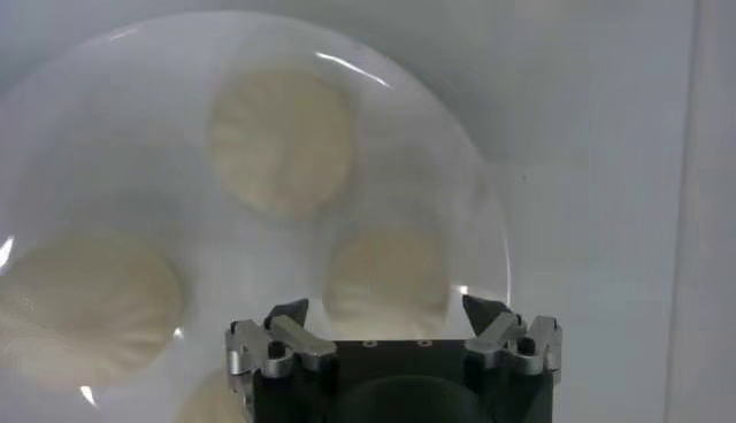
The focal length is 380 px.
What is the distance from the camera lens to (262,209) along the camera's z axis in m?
0.225

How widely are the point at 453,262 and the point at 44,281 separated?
9.18 inches

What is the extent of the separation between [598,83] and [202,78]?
27.4 cm

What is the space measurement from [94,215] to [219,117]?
0.084 metres

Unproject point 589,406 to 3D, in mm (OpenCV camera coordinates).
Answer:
(173, 151, 300)

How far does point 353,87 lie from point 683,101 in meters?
0.273

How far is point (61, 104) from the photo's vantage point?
191 mm

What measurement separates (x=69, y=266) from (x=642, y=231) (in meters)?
0.391

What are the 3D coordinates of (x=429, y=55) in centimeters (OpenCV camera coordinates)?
(3.8, -10.5, 24.9)

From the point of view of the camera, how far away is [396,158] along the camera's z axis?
0.238 m

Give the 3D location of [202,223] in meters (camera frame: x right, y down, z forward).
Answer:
(-0.097, 0.004, 0.217)

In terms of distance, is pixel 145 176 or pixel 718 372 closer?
pixel 145 176

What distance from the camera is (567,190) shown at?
0.926 feet

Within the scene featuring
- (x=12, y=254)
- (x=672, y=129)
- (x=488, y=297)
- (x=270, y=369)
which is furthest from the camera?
(x=672, y=129)

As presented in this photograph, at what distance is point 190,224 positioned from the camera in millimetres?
216

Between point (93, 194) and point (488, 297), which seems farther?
point (488, 297)

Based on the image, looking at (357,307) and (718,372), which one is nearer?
(357,307)

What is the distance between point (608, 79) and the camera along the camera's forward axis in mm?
285

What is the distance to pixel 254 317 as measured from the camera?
0.227m

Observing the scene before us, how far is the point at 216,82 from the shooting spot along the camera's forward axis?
8.24 inches

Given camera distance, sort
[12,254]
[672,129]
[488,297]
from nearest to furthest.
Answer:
[12,254] → [488,297] → [672,129]

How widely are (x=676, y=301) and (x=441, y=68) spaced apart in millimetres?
272

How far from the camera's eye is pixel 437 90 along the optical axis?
25.2 centimetres
